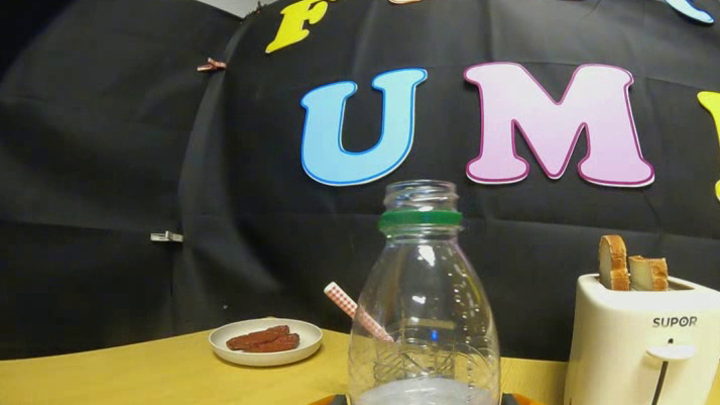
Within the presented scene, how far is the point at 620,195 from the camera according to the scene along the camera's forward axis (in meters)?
0.448

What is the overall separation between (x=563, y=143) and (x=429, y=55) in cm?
39.9

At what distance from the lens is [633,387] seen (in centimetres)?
13.6

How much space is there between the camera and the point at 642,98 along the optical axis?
44.7cm

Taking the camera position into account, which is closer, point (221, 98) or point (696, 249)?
point (696, 249)

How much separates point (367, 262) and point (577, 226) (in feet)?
1.403

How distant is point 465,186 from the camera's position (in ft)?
1.979

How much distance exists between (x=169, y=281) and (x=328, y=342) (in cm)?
76.4

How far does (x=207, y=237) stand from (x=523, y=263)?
93.7cm

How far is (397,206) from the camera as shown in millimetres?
126

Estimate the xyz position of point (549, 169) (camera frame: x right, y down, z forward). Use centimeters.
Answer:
(33.1, -8.3, 52.5)

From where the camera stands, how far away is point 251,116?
1017 mm

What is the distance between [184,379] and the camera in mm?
379

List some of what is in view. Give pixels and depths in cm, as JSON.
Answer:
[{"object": "bottle", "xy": [426, 374], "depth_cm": 9.5}, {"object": "toaster", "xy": [647, 358], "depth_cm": 13.6}, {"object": "plate", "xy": [269, 360], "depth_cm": 42.1}]

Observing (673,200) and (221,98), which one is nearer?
(673,200)

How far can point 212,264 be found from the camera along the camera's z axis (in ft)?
3.215

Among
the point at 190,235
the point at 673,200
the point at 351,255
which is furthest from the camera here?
the point at 190,235

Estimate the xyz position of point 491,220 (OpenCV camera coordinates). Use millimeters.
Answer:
(236, 33, 565)
